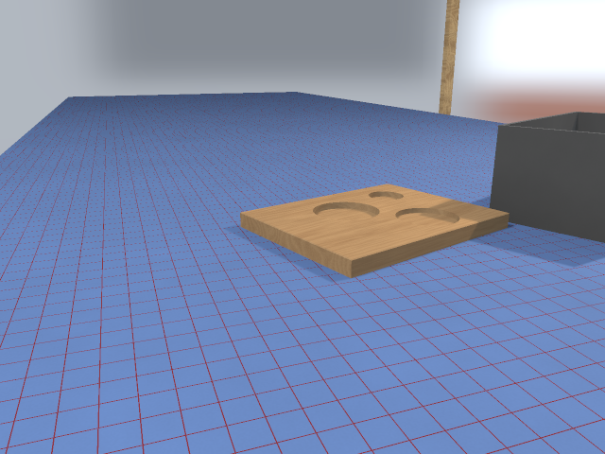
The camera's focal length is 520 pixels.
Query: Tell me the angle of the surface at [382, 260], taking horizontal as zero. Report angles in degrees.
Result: Approx. 90°
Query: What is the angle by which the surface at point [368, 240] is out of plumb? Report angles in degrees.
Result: Approx. 90°
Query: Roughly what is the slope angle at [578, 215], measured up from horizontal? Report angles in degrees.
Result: Approx. 90°
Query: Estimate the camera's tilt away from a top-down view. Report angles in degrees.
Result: Approx. 72°
